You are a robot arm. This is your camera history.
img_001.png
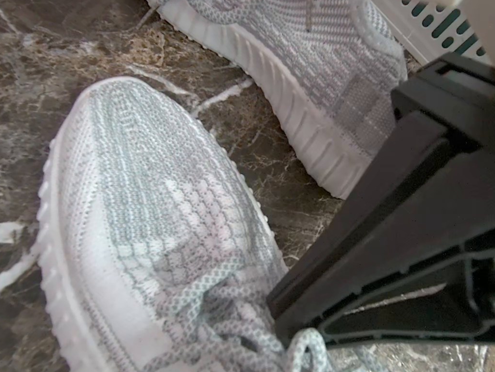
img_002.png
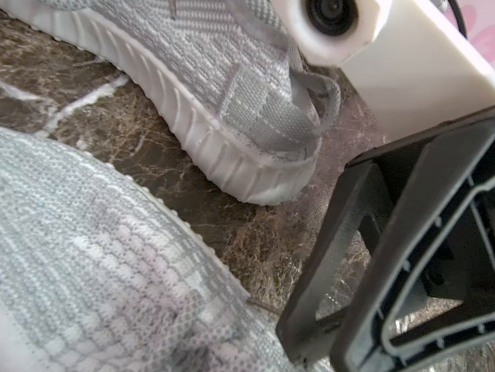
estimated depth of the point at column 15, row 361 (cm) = 11
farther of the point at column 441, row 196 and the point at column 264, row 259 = point at column 264, row 259
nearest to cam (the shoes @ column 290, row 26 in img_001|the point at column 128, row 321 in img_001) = point at column 128, row 321 in img_001
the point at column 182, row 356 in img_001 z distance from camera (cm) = 11
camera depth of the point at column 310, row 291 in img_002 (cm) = 12
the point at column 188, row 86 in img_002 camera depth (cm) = 16
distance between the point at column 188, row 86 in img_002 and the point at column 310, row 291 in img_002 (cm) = 10
